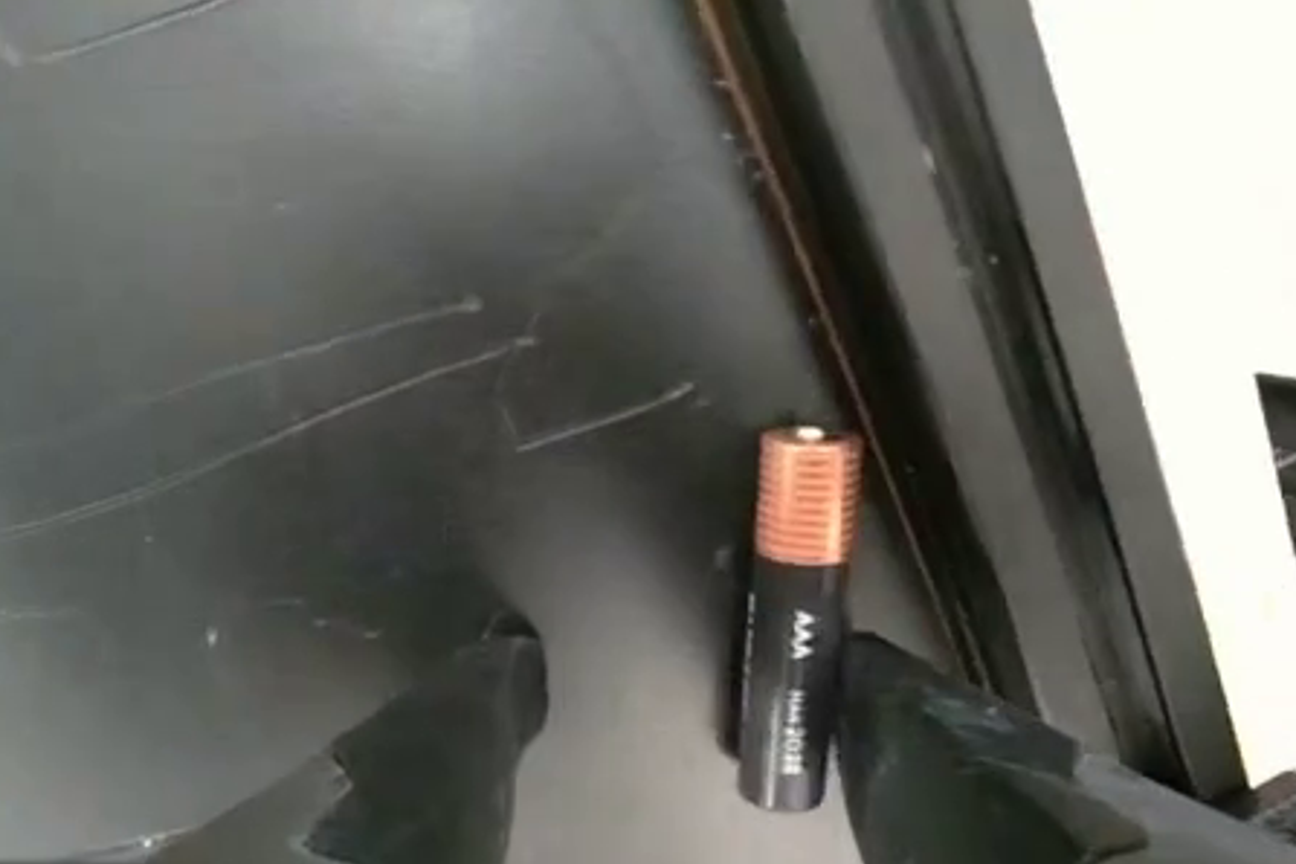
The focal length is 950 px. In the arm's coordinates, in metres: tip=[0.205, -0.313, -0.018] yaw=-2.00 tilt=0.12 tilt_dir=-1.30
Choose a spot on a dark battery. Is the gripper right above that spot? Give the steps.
Dark battery: at (787, 616)
Where the gripper would land: (656, 676)
Gap right in the picture ≈ 0.012 m
Gap up in the picture ≈ 0.011 m
Picture right, in the arm's axes = (cos(yaw), sin(yaw)) = (cos(-2.00), sin(-2.00)) = (-0.416, -0.909)
Picture up, in the arm's axes = (-sin(yaw), cos(yaw)) = (0.909, -0.416)
Move = gap right · picture right + gap up · picture up = 0.012 · (-0.416, -0.909) + 0.011 · (0.909, -0.416) = (0.005, -0.015) m
New position = tip + move = (0.205, -0.313) + (0.005, -0.015) = (0.210, -0.328) m
Length of the move = √(0.005² + (-0.015)²) = 0.016 m
Lined up (within 0.02 m)? 0.016 < 0.02, so yes
